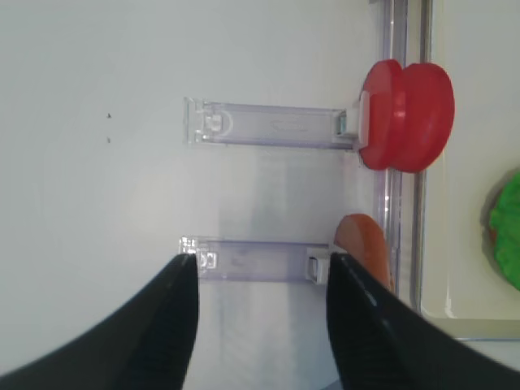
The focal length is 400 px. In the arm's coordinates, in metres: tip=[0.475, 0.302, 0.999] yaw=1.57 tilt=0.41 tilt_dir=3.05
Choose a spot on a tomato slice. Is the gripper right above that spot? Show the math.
Tomato slice: at (383, 84)
Going straight down, the gripper lands at: (249, 219)
Offset right in the image: about 0.095 m
Offset up in the image: about 0.099 m
Image right, in the arm's axes = (cos(yaw), sin(yaw)) = (cos(1.57), sin(1.57)) = (0.001, 1.000)
Image up, in the arm's axes = (-sin(yaw), cos(yaw)) = (-1.000, 0.001)
Move = offset right * image right + offset up * image up = 0.095 * (0.001, 1.000) + 0.099 * (-1.000, 0.001) = (-0.099, 0.095) m
Target = tip + move = (0.475, 0.302) + (-0.099, 0.095) = (0.376, 0.397) m
Length of the move = sqrt((-0.099)^2 + 0.095^2) = 0.137 m
Lined up (within 0.02 m)? 0.137 >= 0.02, so no
